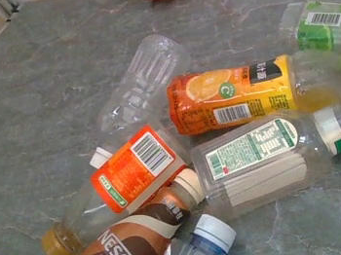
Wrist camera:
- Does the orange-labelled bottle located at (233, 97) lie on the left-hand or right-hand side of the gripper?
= right
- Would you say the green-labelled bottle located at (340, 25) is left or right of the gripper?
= right
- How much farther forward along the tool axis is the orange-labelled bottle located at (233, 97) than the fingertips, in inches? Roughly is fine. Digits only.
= 10
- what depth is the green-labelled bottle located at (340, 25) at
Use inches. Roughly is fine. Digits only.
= 14
